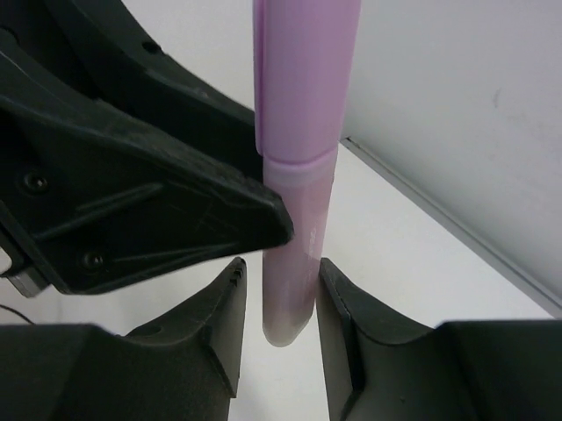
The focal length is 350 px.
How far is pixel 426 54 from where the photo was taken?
0.620m

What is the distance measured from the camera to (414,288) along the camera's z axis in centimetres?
51.2

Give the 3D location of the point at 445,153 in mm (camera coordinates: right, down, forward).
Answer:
(304, -112, 651)

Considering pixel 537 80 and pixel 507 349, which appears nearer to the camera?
pixel 507 349

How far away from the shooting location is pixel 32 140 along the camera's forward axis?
9.3 cm

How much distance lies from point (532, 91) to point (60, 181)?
0.591 meters

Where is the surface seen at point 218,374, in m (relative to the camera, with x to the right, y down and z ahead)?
(-0.016, 0.039, 0.083)

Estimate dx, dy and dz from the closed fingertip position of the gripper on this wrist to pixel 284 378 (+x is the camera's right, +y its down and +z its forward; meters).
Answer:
(0.000, 0.182, 0.277)

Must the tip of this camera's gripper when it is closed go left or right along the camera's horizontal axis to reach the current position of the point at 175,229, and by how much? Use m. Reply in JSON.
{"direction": "left", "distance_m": 0.030}

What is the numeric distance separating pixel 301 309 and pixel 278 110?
7.2cm

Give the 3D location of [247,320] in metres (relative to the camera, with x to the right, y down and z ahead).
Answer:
(-0.053, 0.149, 0.478)

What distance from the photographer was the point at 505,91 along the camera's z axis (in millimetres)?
518

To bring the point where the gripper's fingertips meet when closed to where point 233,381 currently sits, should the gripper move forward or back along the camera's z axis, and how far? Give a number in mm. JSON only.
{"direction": "back", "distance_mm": 42}

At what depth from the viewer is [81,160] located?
0.093 metres

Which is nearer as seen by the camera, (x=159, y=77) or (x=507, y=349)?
(x=507, y=349)

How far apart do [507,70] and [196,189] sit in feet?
1.918

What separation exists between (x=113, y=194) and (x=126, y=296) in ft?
1.533

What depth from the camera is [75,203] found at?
0.103 metres

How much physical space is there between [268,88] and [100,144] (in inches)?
1.76

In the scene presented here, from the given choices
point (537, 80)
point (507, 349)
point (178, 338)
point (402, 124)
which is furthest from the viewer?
point (402, 124)

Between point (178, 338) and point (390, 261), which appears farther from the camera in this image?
point (390, 261)

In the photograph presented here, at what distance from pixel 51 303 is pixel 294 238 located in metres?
0.543

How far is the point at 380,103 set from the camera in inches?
30.16

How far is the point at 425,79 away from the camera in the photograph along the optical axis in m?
0.639

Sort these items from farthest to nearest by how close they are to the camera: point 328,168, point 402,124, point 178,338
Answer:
point 402,124 > point 328,168 > point 178,338

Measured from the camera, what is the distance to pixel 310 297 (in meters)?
0.120

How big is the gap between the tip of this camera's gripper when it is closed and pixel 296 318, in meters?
0.030
